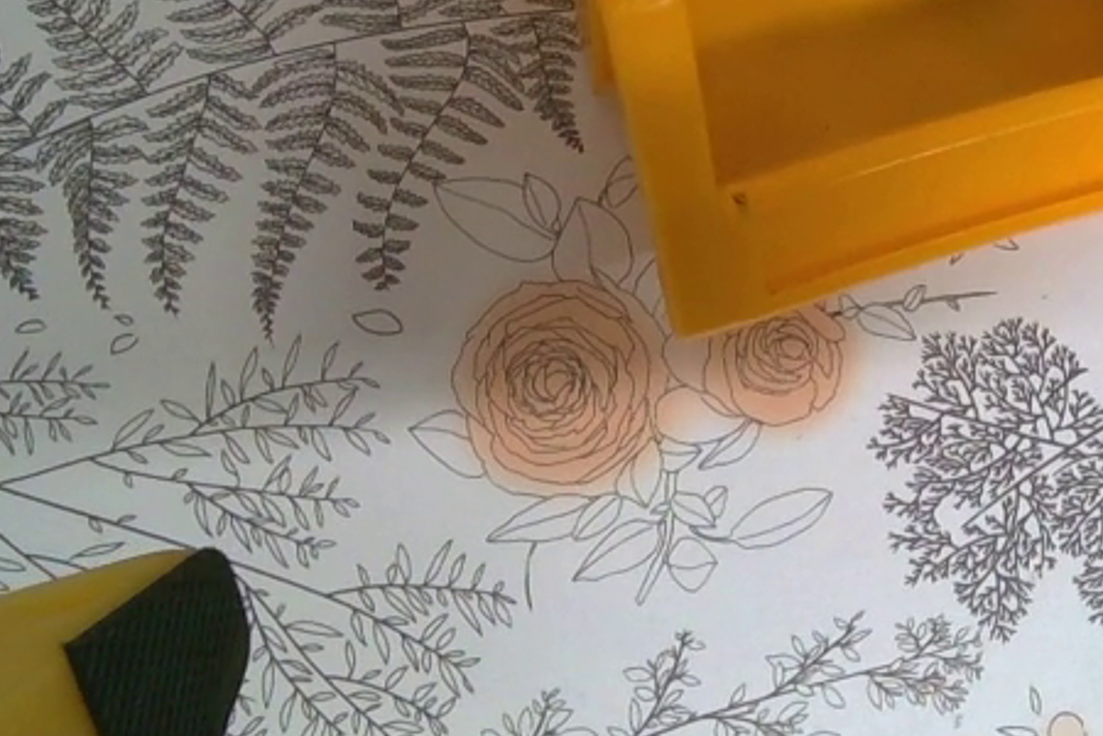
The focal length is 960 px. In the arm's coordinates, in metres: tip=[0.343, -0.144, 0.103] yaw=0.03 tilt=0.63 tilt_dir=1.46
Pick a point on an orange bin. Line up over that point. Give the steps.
Orange bin: at (841, 123)
Where the gripper would land: (653, 504)
Gap right in the image: about 0.037 m
Gap up in the image: about 0.073 m
Image right, in the arm's axes = (cos(yaw), sin(yaw)) = (cos(0.03), sin(0.03)) = (1.000, 0.030)
Image up, in the arm's axes = (-sin(yaw), cos(yaw)) = (-0.030, 1.000)
Move = gap right * image right + gap up * image up = 0.037 * (1.000, 0.030) + 0.073 * (-0.030, 1.000) = (0.035, 0.074) m
Goal = tip + move = (0.343, -0.144) + (0.035, 0.074) = (0.378, -0.070) m
Length of the move = sqrt(0.035^2 + 0.074^2) = 0.082 m
Lined up before the move (within 0.02 m)? 0.082 >= 0.02, so no
